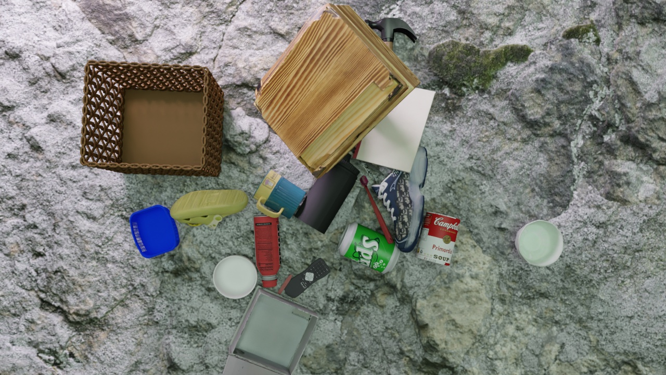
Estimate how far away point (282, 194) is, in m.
1.112
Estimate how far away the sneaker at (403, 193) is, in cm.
116.9
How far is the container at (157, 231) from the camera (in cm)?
115.3
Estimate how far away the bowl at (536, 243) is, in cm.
121.3
